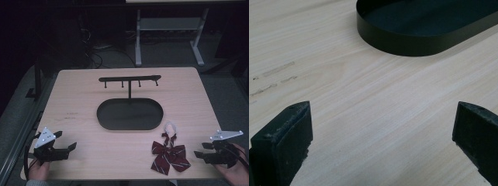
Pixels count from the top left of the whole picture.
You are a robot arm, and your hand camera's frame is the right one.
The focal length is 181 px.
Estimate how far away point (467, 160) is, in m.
0.152
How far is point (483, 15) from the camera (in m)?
0.299
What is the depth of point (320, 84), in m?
0.206
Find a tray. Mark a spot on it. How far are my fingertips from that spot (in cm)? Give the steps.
Where the fingertips would meet: at (382, 111), depth ≈ 11.4 cm
Tray: at (424, 42), depth ≈ 22.1 cm
Forward = object depth - fingertip depth = 22.1 - 11.4 = 10.7 cm
Right of the fingertips ≈ 6.0 cm
Down from the fingertips ≈ -7.8 cm
Straight-line distance = sqrt(forward^2 + right^2 + down^2) = sqrt(10.7^2 + 6.0^2 + (-7.8)^2) = 14.5 cm
